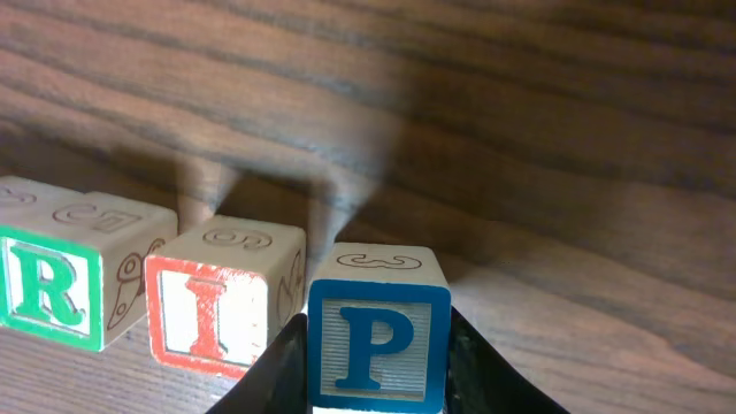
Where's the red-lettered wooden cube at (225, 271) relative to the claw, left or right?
left
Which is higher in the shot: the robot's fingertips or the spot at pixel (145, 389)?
the robot's fingertips
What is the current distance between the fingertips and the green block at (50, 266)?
about 8 cm
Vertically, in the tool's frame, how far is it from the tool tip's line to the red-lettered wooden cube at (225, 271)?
2 cm up
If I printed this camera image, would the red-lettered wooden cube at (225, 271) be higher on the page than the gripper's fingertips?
yes
